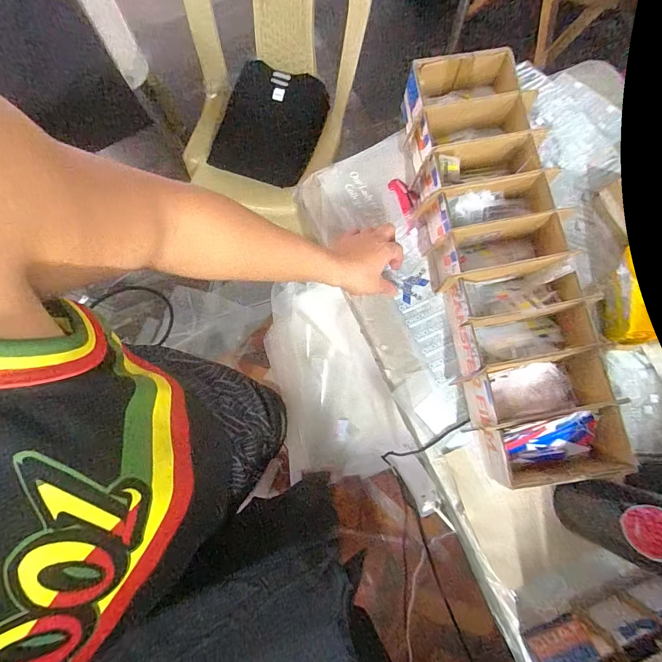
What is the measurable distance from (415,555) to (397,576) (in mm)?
86

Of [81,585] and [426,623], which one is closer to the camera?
[81,585]

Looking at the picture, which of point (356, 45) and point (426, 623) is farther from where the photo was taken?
point (426, 623)

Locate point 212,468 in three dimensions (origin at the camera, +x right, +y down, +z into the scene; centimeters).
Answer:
(-12.7, 14.7, 39.8)

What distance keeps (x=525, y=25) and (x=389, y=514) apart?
199.1 centimetres

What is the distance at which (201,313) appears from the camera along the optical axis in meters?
1.379

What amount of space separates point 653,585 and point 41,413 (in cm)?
67.3

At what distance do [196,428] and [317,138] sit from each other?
959 mm

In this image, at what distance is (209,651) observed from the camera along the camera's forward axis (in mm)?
374

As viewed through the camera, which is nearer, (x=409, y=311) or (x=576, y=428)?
(x=576, y=428)

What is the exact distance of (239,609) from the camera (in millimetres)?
385

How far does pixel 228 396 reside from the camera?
0.467 metres

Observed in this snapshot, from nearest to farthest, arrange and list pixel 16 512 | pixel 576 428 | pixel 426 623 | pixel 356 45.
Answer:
pixel 16 512 < pixel 576 428 < pixel 356 45 < pixel 426 623

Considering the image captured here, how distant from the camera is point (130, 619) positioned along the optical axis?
0.369 metres

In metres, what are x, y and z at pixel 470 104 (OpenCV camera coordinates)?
(0.206, -0.334, 0.551)

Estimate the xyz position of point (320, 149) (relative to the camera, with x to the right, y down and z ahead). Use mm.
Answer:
(-31, -522, 1076)

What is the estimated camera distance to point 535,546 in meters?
0.494

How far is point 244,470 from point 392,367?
24.6 centimetres

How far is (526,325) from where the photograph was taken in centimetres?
53.6

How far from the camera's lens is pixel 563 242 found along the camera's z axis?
1.826 ft

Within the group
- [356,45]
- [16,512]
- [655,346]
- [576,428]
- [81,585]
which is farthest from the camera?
[356,45]

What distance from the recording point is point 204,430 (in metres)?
0.396

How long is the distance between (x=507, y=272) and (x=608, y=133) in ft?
1.149
